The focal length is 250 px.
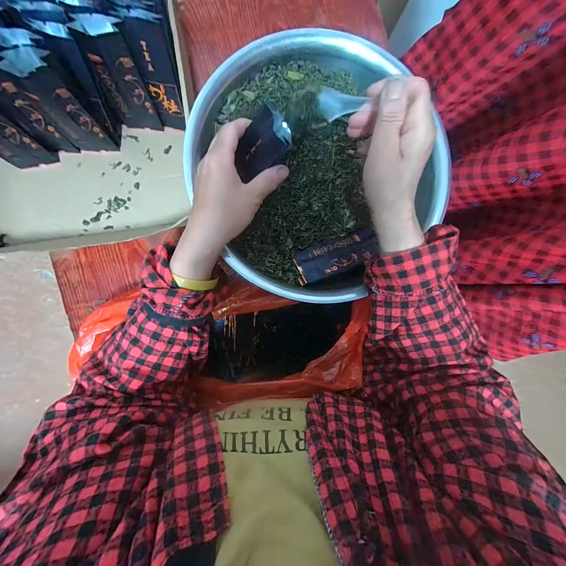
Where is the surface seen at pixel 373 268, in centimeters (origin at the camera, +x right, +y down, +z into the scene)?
(10.4, -1.6, 28.3)

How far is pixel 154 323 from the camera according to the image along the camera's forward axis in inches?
10.50

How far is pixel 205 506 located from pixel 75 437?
0.142 metres

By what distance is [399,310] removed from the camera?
0.281 meters

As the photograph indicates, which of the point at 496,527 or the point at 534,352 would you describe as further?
the point at 534,352

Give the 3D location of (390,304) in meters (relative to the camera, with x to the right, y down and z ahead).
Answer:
(0.125, 0.025, 0.288)

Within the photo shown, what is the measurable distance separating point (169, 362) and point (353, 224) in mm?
307

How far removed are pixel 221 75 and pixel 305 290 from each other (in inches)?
11.06

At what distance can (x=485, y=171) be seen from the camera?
1.108ft

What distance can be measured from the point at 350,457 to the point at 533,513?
0.118m

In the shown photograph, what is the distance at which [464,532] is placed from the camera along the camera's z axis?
0.162m

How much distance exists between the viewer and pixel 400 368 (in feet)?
1.001

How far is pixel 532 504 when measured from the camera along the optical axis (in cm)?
16.6

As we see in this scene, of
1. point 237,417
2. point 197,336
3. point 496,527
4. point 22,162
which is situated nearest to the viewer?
point 496,527

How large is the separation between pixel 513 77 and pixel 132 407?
0.616 meters

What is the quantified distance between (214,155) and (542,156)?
1.198ft

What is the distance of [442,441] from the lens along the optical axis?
0.222m

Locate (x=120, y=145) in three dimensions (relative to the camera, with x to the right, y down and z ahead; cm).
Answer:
(-24.8, -21.0, 37.7)

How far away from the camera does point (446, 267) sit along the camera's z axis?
0.263 m

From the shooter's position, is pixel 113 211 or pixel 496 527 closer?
pixel 496 527

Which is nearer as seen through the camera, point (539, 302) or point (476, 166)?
point (539, 302)

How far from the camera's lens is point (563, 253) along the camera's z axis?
0.279 m

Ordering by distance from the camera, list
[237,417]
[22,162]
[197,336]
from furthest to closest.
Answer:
[22,162]
[197,336]
[237,417]
